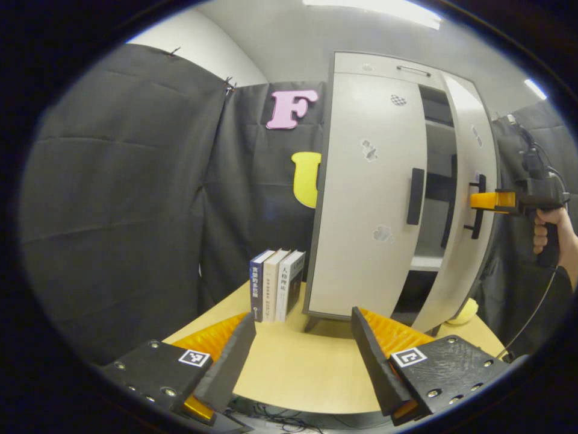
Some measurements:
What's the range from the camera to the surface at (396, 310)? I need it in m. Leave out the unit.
0.526
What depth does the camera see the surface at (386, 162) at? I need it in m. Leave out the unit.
0.420
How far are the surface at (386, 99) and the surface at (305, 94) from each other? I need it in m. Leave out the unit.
0.762
